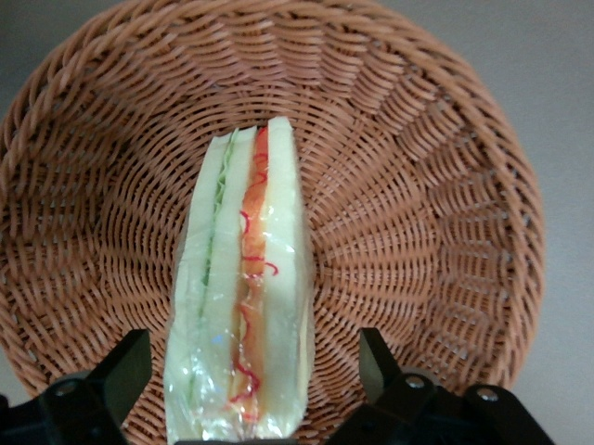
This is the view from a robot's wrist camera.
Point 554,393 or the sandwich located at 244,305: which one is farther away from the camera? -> Point 554,393
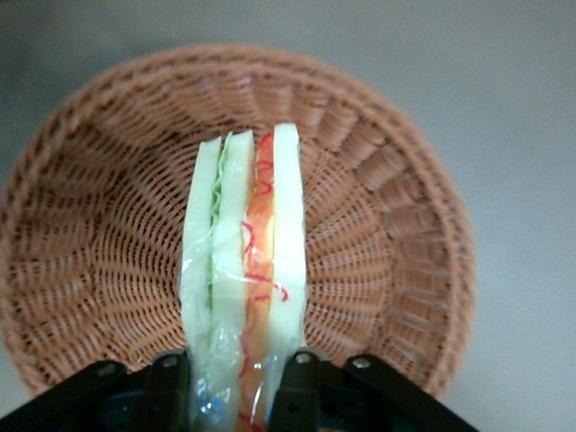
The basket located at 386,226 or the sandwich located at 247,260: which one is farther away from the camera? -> The basket
